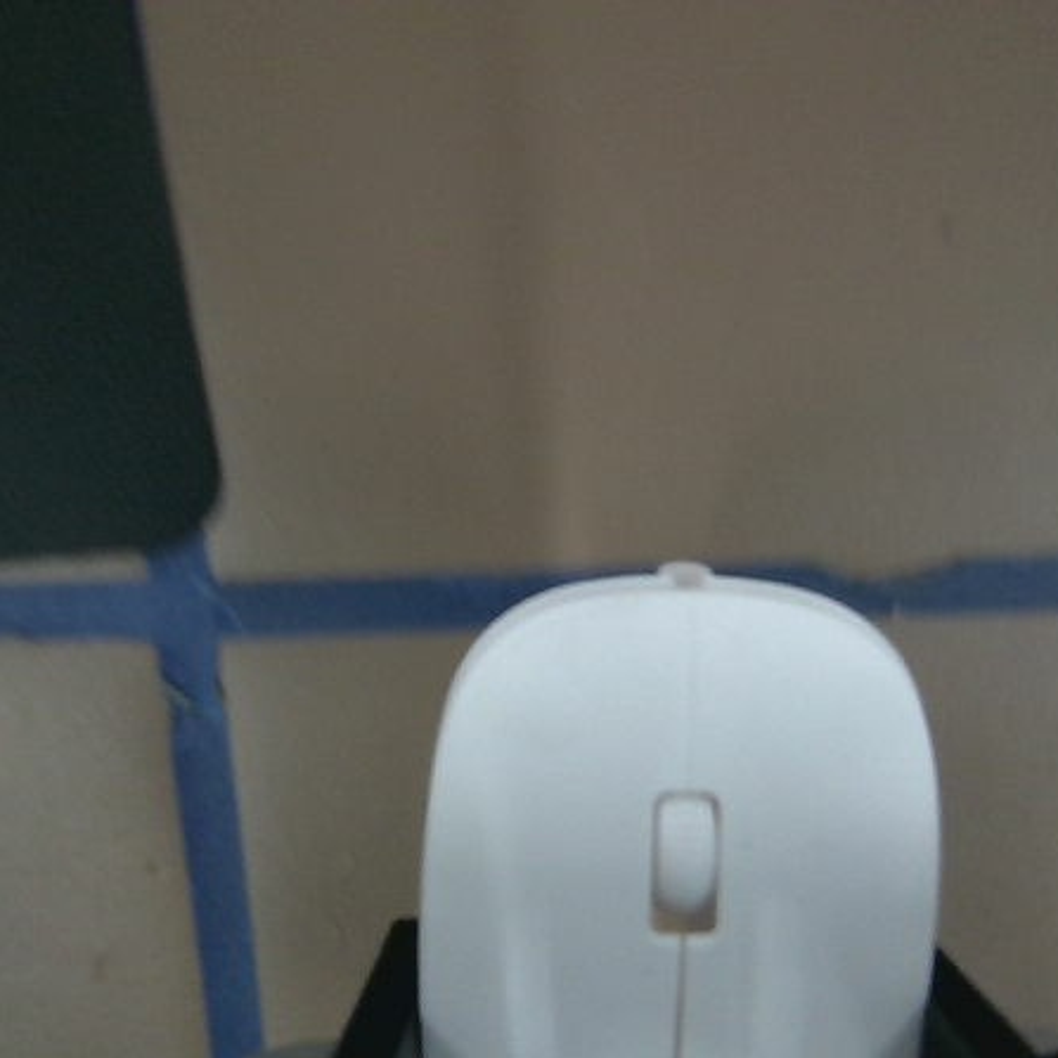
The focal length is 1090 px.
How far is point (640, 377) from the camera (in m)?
0.167
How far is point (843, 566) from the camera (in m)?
0.178
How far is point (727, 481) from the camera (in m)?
0.173
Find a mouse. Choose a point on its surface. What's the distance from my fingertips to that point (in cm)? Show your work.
Where the fingertips would meet: pixel (651, 972), depth ≈ 16.0 cm
Mouse: pixel (682, 853), depth ≈ 12.7 cm
Ahead = object depth - fingertip depth = 12.7 - 16.0 = -3.3 cm
Right of the fingertips ≈ 0.1 cm
Down from the fingertips ≈ -2.6 cm
Distance = sqrt(ahead^2 + right^2 + down^2) = sqrt((-3.3)^2 + 0.1^2 + (-2.6)^2) = 4.2 cm
